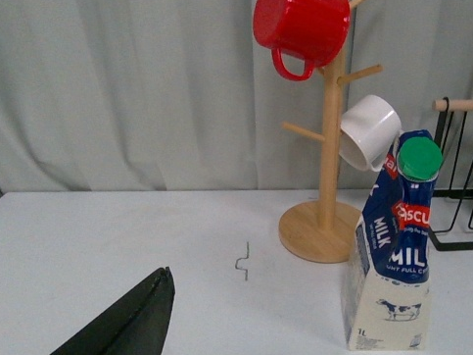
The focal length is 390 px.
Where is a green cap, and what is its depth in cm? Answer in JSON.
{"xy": [420, 158], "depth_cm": 27.2}
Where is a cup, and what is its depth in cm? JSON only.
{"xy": [301, 17], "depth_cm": 33.4}
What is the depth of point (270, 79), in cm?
48.7
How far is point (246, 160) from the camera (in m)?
0.570
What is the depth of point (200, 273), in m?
0.461
